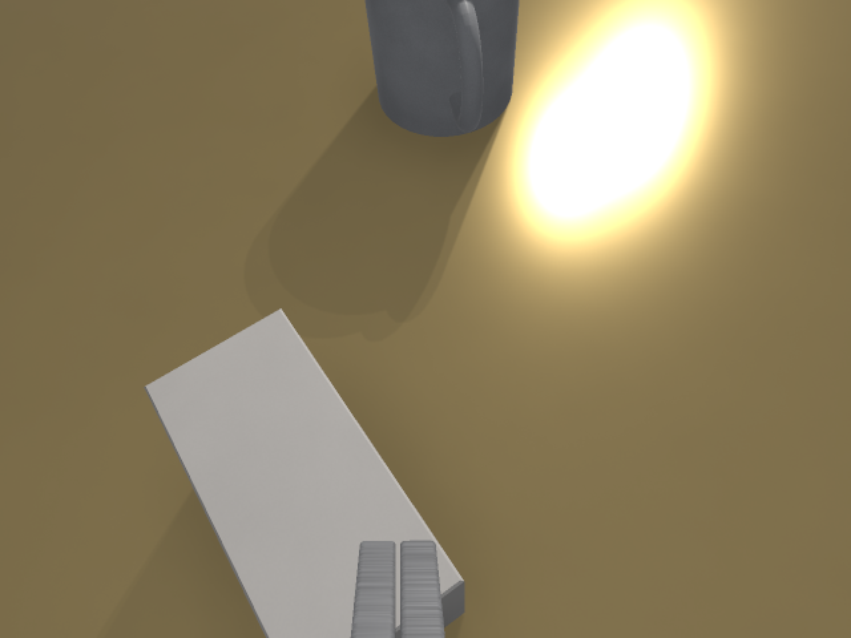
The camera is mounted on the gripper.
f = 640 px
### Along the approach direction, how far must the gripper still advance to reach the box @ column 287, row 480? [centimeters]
5.5 centimeters.

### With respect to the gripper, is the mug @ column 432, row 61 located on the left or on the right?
Right.

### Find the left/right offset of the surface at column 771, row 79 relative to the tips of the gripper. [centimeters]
Right: 21.1 centimeters.

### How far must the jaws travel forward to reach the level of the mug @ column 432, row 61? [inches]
8.6 inches.

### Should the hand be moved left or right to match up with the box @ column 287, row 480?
Left.

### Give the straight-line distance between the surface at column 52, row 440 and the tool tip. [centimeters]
21.0 centimeters.

